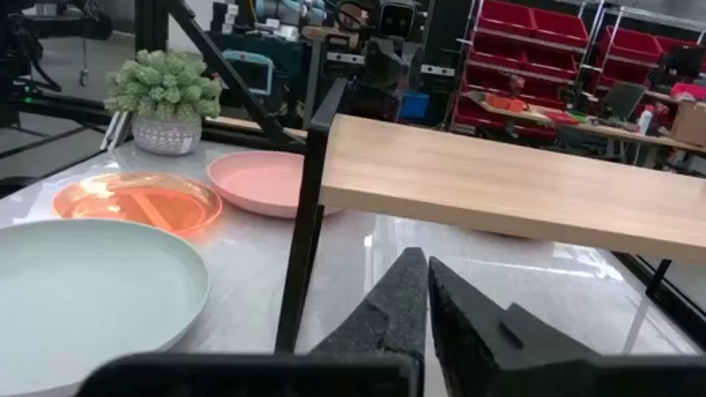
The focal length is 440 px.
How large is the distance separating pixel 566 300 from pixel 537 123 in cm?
274.4

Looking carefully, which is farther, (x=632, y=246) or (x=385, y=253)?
(x=385, y=253)

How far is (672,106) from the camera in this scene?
10.264 feet

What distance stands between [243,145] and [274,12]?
2.251 m

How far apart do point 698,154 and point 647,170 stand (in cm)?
313.7

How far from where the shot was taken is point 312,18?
2.896 metres

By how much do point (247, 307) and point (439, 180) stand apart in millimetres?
191

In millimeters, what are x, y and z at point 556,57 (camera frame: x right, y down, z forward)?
(1939, -1342, 4032)

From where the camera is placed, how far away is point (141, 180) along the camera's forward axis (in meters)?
0.518

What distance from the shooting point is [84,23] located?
874 mm

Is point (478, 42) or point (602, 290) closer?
point (602, 290)

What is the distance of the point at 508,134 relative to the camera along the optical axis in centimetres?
292.2

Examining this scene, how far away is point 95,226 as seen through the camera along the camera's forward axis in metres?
0.378

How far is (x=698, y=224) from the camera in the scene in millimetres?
268

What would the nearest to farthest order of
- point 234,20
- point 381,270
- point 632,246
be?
1. point 632,246
2. point 381,270
3. point 234,20

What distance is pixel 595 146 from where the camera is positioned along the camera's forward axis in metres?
3.565

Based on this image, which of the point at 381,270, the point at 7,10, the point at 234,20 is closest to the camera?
the point at 381,270

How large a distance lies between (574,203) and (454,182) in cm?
7.8

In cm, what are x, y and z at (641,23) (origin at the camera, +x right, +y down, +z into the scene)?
(283.9, -171.9, 409.9)

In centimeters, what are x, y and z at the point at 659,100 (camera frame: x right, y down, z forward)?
(238.1, -76.0, 324.7)

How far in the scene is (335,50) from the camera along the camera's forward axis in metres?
0.547

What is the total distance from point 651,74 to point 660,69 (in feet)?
0.364
